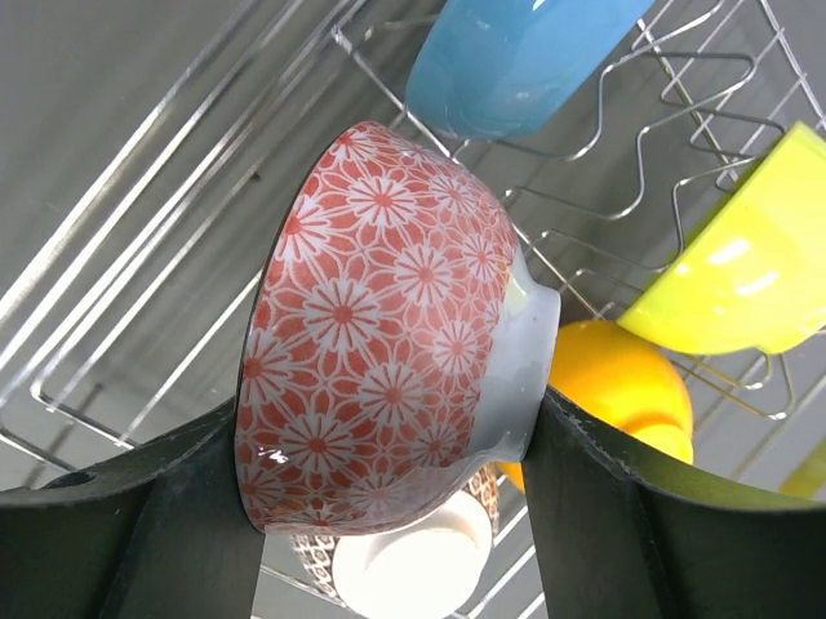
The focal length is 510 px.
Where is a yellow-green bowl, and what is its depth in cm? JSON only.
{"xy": [744, 286], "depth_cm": 19.3}
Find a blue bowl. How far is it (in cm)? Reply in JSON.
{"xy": [500, 63], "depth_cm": 15.4}
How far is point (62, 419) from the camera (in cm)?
23.6
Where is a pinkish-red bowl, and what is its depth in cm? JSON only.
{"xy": [403, 334], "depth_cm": 9.3}
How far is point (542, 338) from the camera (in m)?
0.110
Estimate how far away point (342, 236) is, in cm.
9.4
